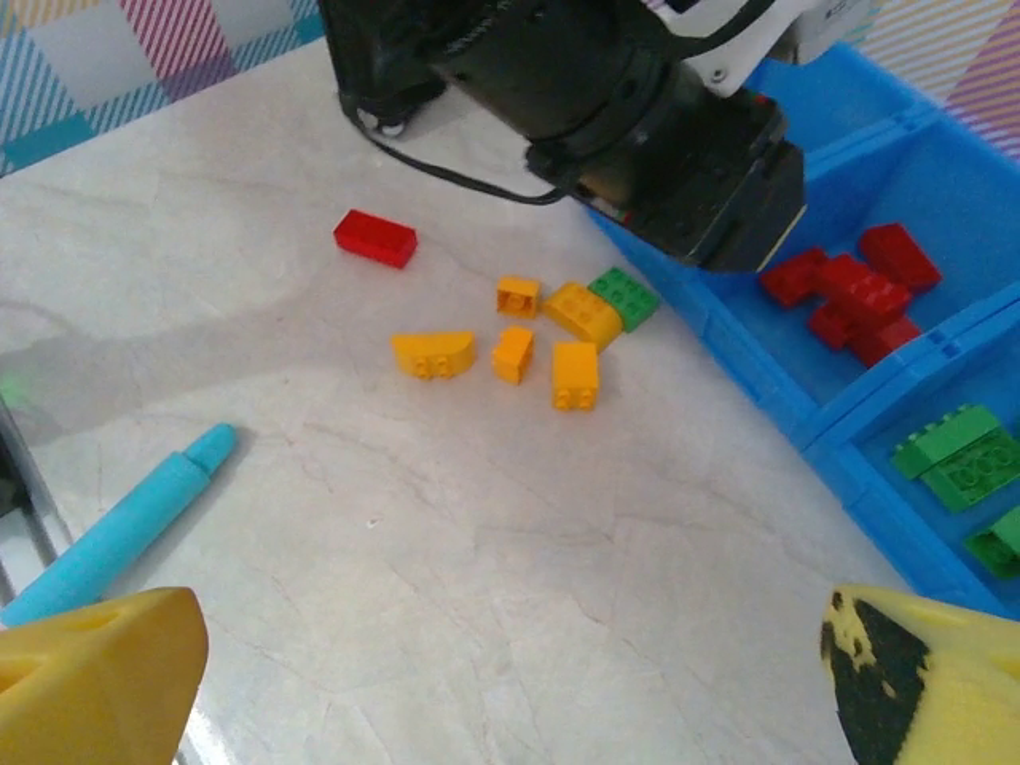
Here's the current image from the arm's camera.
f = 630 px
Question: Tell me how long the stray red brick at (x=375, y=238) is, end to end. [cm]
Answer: 6.8 centimetres end to end.

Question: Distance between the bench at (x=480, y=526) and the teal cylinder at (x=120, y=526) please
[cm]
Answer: My estimate is 22.9 centimetres.

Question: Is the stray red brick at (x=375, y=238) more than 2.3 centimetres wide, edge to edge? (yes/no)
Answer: yes

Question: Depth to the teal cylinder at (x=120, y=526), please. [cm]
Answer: It's 39.2 centimetres away.

